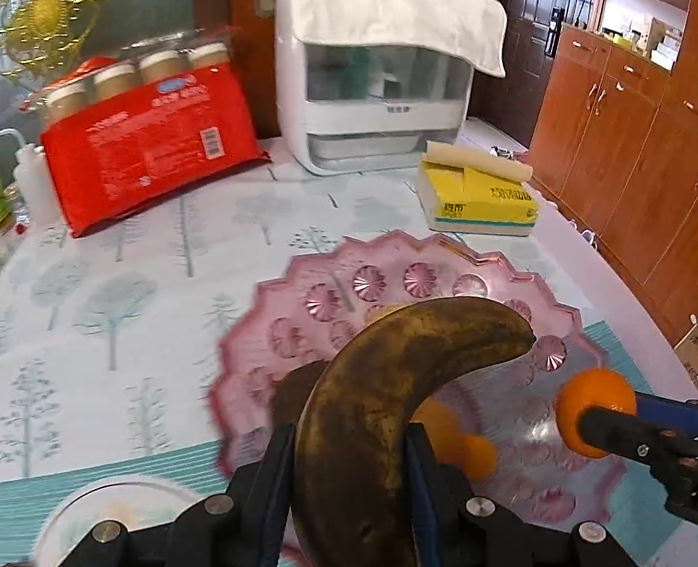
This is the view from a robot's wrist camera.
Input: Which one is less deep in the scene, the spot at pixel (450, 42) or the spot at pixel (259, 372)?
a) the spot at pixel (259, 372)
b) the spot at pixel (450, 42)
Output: a
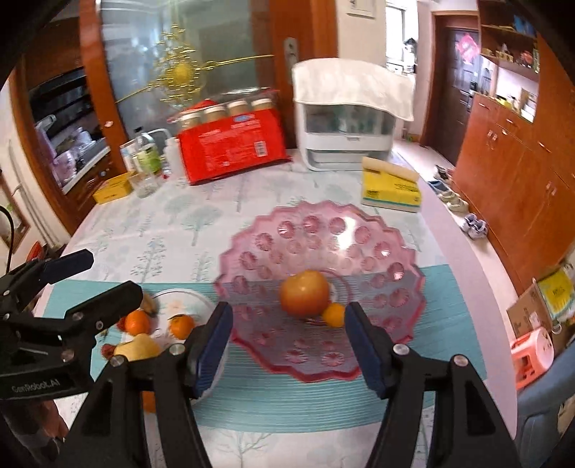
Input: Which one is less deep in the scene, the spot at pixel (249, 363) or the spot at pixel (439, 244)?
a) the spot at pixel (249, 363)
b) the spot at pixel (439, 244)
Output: a
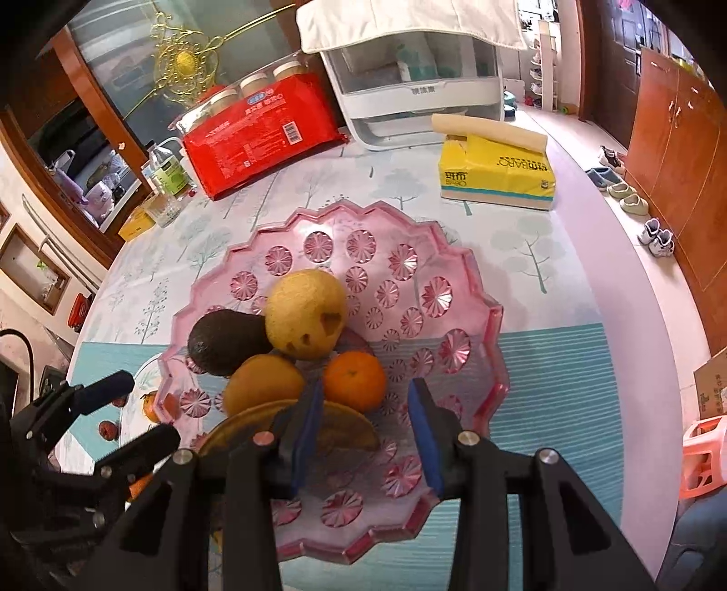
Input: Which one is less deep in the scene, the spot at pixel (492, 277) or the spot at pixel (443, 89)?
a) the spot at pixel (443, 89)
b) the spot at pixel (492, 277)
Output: b
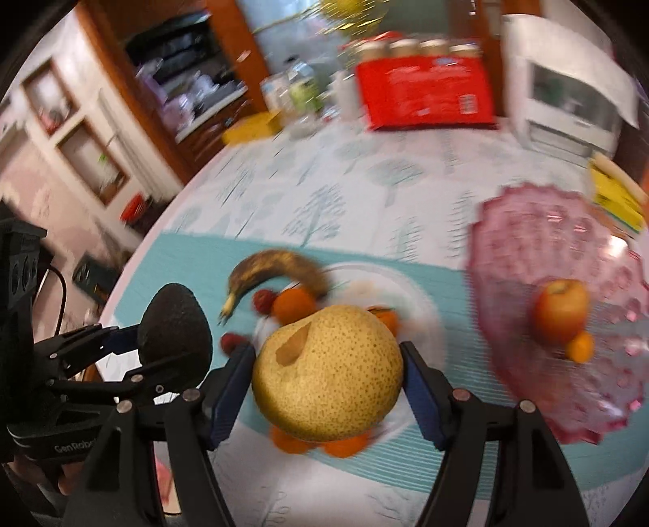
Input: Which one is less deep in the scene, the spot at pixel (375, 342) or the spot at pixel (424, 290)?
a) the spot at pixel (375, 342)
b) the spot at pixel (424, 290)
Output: a
